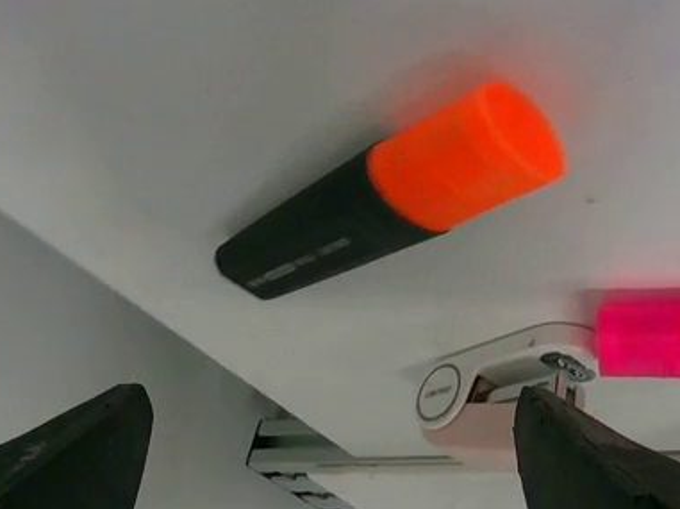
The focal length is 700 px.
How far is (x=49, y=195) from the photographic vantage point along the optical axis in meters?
0.21

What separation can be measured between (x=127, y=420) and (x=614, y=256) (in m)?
0.12

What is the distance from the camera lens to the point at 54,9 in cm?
15.5

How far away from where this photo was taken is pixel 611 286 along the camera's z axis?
0.18 m

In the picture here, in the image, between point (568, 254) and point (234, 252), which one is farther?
point (234, 252)

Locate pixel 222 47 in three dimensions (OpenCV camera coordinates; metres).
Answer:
(-0.025, -0.043, 0.151)

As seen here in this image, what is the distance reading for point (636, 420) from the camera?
0.24 metres

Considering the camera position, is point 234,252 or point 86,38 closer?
point 86,38

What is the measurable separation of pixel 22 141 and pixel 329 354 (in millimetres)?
122

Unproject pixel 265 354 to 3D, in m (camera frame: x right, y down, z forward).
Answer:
(-0.029, 0.039, 0.268)

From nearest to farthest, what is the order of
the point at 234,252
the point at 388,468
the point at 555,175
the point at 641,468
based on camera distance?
the point at 641,468
the point at 555,175
the point at 234,252
the point at 388,468

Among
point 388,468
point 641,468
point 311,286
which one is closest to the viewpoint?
point 641,468

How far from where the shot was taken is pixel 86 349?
1.101 feet

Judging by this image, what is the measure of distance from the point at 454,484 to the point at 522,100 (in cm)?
23.1

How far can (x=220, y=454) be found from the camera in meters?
0.39

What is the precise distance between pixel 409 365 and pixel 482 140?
0.418 feet

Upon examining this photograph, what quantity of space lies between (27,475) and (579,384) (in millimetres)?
166

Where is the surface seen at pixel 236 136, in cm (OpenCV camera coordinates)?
(-2.5, -2.8, 17.2)

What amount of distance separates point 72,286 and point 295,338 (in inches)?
5.57

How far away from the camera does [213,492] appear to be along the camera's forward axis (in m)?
0.38

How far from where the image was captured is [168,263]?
230 mm

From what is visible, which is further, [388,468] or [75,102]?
[388,468]

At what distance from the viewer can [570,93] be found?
0.449 feet
